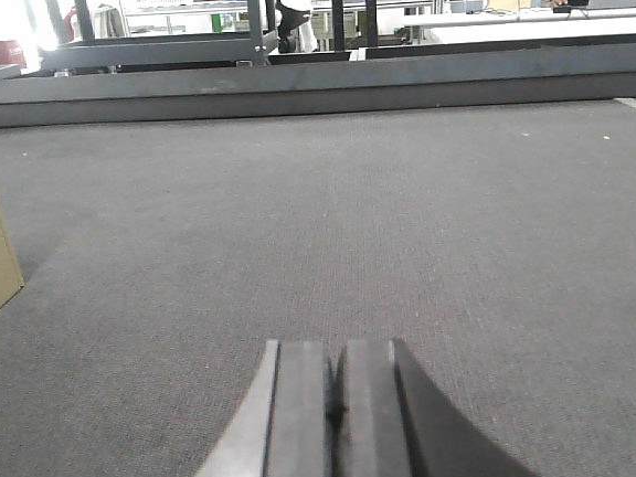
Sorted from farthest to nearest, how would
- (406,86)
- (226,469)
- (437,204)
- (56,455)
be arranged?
(406,86), (437,204), (56,455), (226,469)

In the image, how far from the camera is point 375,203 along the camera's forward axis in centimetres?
56.8

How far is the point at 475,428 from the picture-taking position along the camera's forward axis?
8.6 centimetres

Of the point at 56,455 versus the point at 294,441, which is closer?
the point at 294,441

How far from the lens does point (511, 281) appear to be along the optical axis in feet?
1.36

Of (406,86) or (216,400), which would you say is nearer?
(216,400)

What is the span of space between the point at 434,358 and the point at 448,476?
0.904 ft

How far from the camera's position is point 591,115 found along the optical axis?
0.80 metres

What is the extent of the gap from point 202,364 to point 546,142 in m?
0.55

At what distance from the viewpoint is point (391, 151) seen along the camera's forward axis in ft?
2.36

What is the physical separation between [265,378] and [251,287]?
0.34 meters

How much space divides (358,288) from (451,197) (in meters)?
0.20

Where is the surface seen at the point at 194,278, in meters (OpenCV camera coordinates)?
(-0.102, 0.033, 0.455)

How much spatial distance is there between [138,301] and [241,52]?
1223 mm

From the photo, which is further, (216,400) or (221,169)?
(221,169)

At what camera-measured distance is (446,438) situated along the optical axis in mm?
83

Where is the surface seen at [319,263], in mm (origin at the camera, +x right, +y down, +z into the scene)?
(1, 21, 463)

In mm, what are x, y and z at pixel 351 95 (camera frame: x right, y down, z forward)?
(56, -240, 910)

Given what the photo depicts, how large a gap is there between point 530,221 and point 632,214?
0.09 metres

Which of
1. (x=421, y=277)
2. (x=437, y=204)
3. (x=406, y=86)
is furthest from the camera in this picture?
(x=406, y=86)

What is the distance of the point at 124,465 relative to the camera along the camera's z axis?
28.6cm

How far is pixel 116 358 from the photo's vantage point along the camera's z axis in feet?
1.20

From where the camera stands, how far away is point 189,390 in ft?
1.09
